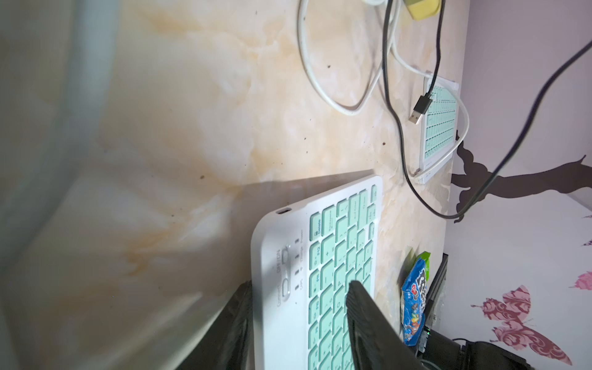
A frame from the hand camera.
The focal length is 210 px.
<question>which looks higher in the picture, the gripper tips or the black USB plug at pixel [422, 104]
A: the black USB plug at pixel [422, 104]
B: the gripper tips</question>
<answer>A</answer>
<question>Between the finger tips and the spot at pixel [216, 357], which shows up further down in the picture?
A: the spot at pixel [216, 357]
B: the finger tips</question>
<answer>A</answer>
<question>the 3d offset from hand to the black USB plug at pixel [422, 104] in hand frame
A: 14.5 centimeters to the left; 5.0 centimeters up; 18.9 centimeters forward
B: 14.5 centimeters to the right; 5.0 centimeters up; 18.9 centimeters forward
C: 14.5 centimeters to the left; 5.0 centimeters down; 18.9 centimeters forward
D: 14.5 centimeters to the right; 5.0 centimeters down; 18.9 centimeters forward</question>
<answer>B</answer>
